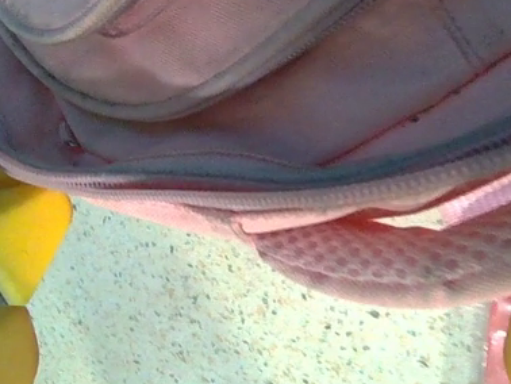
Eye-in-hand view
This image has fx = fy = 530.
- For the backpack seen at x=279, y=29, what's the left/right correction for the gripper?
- Right 0.3 centimeters.
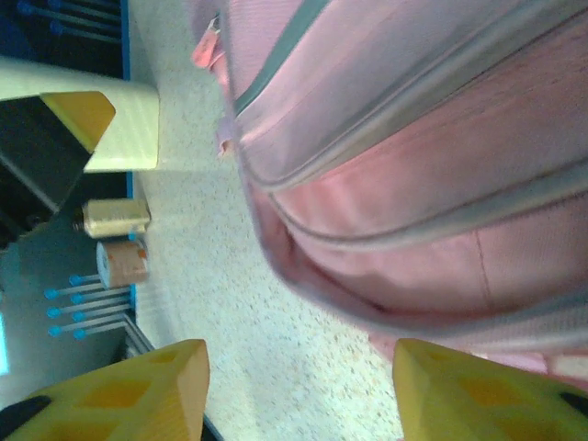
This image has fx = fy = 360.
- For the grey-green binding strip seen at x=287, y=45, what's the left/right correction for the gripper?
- Left 0.6 centimeters.
